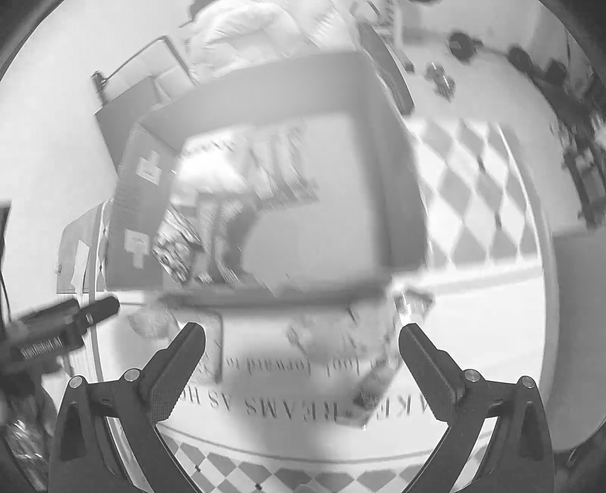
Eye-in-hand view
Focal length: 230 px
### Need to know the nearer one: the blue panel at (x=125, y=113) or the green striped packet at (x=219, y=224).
the green striped packet

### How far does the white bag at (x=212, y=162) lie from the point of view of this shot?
approximately 0.235m

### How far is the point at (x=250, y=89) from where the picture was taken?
approximately 0.229m

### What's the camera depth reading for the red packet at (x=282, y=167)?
approximately 0.238m

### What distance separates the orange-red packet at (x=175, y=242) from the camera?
approximately 0.244m

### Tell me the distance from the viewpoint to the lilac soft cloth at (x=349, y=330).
approximately 0.222m

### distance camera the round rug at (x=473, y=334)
approximately 0.200m

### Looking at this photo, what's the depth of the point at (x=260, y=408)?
approximately 0.240m

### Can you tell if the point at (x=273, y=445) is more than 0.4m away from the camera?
no

